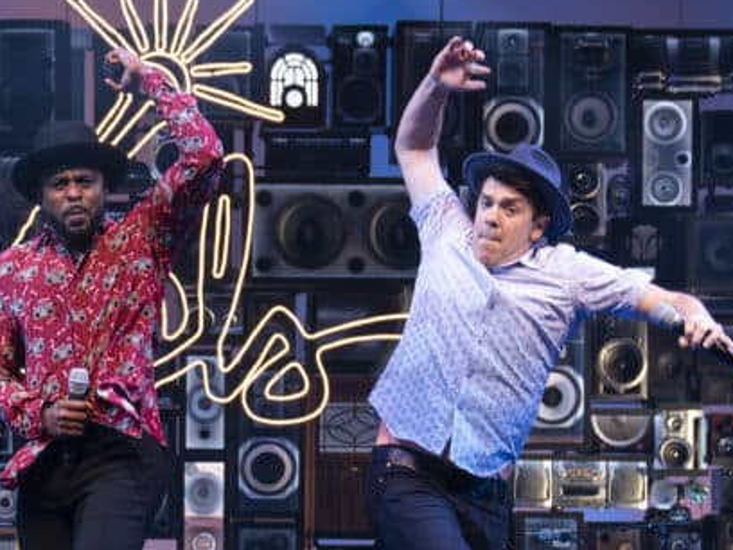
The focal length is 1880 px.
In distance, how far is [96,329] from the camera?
4791 millimetres

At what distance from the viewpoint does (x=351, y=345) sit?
9.52 metres

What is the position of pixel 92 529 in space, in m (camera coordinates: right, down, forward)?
(-0.68, 0.63, 4.63)

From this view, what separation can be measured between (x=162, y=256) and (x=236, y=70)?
175 inches

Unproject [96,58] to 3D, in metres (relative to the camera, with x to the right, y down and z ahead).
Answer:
(-1.39, -1.11, 9.69)

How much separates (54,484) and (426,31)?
5.27 m

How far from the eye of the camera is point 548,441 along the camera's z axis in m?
9.31

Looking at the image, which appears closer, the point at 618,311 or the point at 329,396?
the point at 618,311

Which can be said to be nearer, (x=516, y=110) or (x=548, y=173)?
(x=548, y=173)

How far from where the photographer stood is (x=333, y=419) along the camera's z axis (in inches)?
366

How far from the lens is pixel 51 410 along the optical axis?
463 cm

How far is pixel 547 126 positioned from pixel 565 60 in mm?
375

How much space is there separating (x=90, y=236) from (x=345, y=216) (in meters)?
4.45

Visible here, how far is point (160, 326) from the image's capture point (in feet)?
30.1

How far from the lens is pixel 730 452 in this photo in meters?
9.43

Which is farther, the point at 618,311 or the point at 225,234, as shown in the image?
the point at 225,234

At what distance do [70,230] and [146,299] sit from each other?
0.91ft

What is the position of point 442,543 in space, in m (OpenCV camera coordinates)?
(0.19, 0.67, 4.71)

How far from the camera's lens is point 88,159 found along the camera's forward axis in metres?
4.94

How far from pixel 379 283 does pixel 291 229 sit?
0.51 meters

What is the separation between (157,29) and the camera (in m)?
9.55
